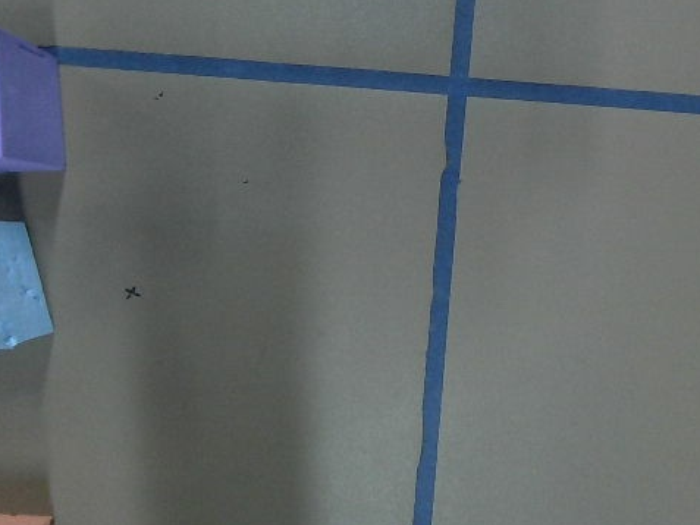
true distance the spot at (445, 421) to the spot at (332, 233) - 11.8 cm
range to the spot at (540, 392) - 36.4 cm
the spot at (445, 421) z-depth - 36.8 cm
